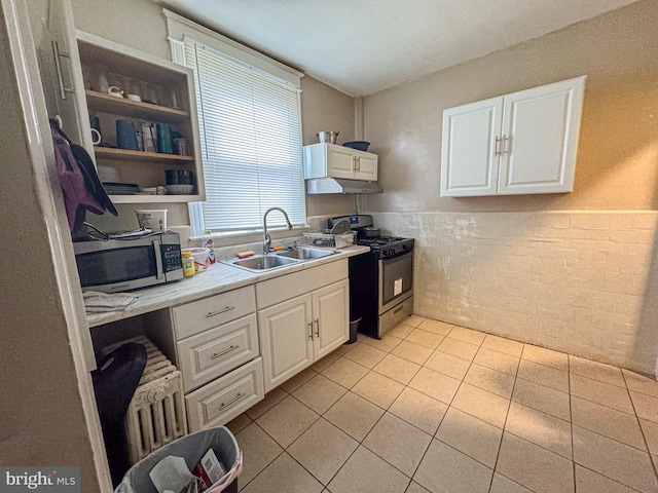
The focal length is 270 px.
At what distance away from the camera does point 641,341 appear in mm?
1936

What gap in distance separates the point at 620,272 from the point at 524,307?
68cm

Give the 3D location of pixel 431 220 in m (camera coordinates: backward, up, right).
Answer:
(-2.79, 0.28, 1.08)

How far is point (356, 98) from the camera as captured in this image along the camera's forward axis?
3.18 metres

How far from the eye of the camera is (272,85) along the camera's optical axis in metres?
2.36

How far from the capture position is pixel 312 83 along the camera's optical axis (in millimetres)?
2709

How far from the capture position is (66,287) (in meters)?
0.46

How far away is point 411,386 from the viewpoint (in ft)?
6.22

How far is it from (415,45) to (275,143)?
4.64ft

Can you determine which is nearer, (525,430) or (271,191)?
(525,430)

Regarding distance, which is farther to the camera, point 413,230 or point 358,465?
point 413,230

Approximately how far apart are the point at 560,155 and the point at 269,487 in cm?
270

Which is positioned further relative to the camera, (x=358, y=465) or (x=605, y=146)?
(x=605, y=146)

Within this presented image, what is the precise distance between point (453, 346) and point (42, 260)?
8.81 feet

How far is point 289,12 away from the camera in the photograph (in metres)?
1.76

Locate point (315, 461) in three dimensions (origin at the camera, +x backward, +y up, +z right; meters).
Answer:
(-1.36, -1.11, -0.07)

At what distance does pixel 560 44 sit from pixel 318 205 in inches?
92.1

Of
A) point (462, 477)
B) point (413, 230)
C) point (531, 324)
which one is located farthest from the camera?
point (413, 230)

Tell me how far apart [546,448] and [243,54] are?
10.6 ft

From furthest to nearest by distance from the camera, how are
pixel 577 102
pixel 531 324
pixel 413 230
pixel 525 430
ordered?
pixel 413 230 > pixel 531 324 > pixel 577 102 > pixel 525 430

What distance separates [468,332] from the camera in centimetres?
265

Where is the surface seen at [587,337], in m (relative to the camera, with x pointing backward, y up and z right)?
(-2.12, -0.73, 2.07)

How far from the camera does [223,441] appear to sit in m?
1.18
